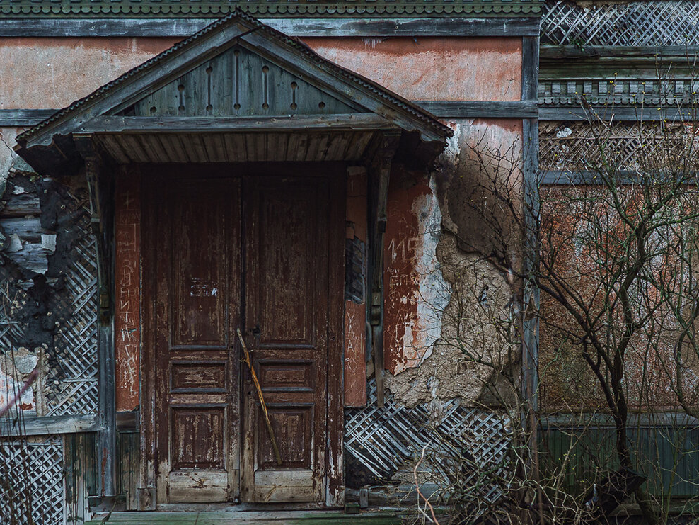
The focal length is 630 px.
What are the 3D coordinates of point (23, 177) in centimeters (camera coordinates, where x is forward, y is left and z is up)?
(564, 285, 74)

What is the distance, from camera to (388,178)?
5.18 m

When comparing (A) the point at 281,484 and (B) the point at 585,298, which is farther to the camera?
(B) the point at 585,298

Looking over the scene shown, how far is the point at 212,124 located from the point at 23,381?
2.88 metres

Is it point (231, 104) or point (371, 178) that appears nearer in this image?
point (231, 104)

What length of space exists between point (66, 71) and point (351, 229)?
2.89m

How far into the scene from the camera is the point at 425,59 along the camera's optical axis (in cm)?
572

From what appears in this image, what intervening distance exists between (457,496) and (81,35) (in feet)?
16.8

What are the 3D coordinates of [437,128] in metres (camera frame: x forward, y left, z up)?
(4.86, -0.68, 1.03)

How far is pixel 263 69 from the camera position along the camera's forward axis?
475 cm

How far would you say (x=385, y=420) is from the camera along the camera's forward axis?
5.55m

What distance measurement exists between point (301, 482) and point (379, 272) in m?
1.98

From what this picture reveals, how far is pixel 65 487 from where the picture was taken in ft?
18.0

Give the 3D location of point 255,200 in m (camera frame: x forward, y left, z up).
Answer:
(5.71, 0.84, 0.56)

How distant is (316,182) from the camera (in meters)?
5.72

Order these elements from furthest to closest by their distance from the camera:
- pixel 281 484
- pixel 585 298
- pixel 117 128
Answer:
pixel 585 298 > pixel 281 484 > pixel 117 128

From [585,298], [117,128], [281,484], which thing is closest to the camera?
[117,128]

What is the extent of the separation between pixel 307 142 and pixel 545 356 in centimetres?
345

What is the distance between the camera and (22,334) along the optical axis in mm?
5569

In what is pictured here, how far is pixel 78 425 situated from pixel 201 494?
47.6 inches

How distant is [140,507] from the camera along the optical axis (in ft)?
18.1

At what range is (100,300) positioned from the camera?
546 cm

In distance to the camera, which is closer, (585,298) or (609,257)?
(609,257)
